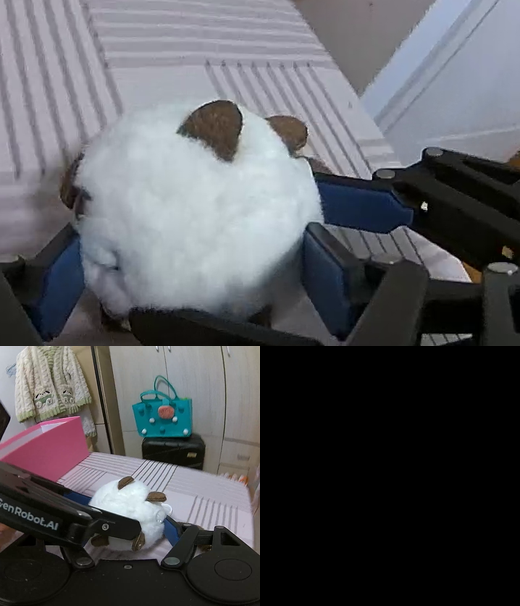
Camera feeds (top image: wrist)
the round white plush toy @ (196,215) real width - 6.5 centimetres
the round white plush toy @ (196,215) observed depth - 12.5 centimetres
